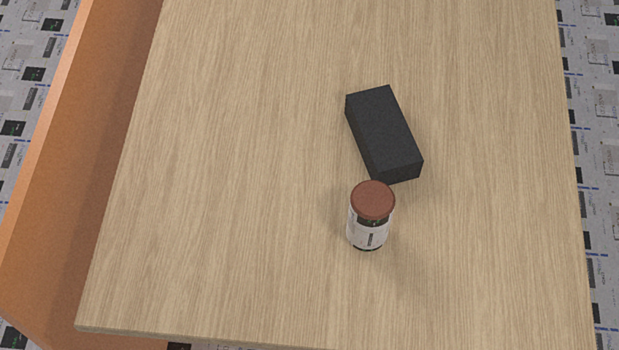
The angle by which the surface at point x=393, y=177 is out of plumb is 0°.
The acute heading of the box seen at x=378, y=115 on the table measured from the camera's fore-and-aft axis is 17°.
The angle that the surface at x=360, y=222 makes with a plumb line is 0°.
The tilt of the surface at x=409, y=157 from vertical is 90°.
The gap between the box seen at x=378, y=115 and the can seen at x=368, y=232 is 49 mm.
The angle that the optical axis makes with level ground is 60°.
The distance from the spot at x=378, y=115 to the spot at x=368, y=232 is 226 mm.
